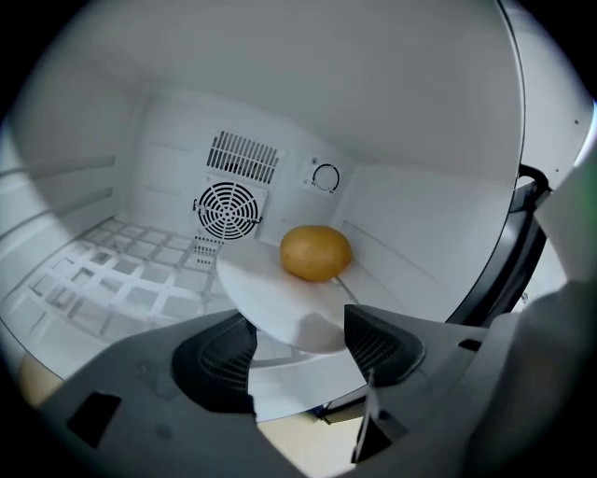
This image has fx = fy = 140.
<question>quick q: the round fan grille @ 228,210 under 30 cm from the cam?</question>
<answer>yep</answer>
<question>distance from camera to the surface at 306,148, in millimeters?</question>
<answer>171 mm</answer>
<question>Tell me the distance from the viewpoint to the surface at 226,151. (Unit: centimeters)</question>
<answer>14.3 cm</answer>
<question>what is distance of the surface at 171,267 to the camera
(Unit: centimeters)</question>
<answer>10.5 cm</answer>
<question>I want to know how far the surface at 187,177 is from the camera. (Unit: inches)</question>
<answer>5.4 in</answer>
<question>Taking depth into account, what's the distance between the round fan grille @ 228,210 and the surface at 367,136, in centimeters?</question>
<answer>18.2 cm</answer>
